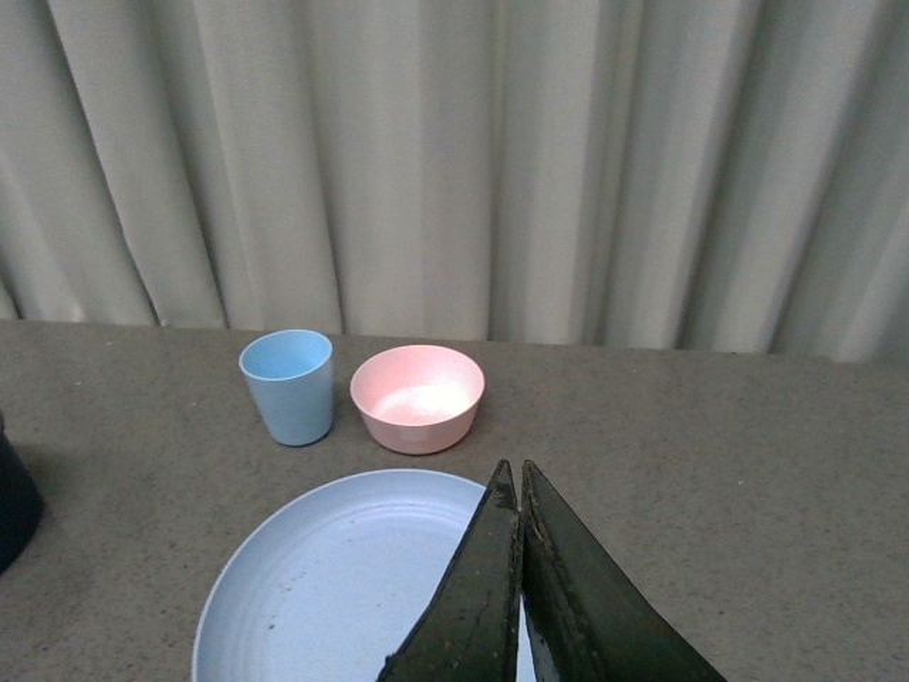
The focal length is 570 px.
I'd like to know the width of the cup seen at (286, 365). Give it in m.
0.067 m
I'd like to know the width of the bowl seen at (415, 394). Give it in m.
0.112 m
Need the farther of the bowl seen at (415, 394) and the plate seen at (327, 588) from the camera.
the bowl
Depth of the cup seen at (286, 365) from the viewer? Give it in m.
0.514 m
